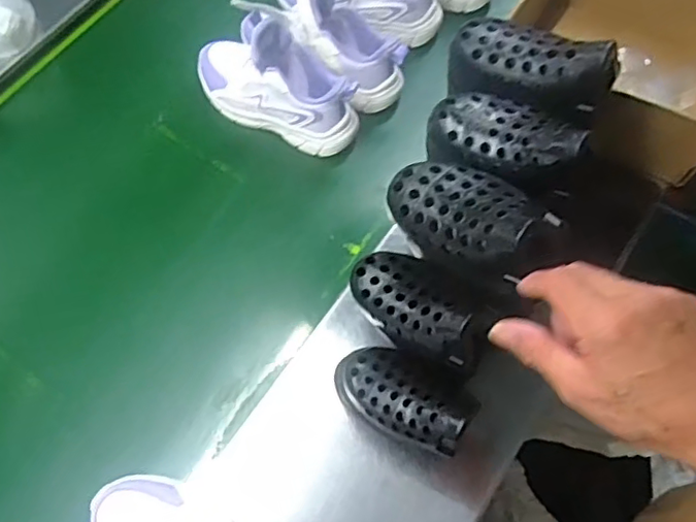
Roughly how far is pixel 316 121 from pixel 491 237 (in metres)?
0.350

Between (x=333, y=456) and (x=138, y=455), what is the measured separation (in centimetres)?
21.4

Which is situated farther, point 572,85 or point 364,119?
point 364,119

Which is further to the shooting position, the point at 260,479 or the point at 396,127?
the point at 396,127

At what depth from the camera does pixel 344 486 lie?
0.582 m

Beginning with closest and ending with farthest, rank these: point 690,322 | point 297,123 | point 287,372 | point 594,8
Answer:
1. point 690,322
2. point 287,372
3. point 297,123
4. point 594,8

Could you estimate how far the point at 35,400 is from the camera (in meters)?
0.631

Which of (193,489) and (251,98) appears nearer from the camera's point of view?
(193,489)

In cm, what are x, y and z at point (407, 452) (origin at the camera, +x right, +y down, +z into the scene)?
(5.8, 19.0, 60.5)

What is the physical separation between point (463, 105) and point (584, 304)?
0.264 m

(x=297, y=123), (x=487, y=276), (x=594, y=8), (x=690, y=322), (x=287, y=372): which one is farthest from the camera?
(x=594, y=8)

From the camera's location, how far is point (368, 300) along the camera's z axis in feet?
1.746

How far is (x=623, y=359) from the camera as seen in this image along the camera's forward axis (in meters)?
0.349

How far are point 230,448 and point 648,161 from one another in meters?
0.555

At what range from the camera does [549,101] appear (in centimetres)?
59.5

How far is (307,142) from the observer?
2.514 feet

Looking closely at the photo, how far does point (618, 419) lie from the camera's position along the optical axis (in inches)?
14.03

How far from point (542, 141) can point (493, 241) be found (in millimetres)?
121

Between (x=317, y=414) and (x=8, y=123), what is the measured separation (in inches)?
22.24

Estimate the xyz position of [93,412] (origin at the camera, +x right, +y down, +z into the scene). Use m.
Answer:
(-0.276, 0.164, 0.633)

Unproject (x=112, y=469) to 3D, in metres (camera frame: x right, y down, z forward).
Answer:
(-0.248, 0.220, 0.616)

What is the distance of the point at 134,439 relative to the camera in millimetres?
633

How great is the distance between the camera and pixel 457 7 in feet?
2.915
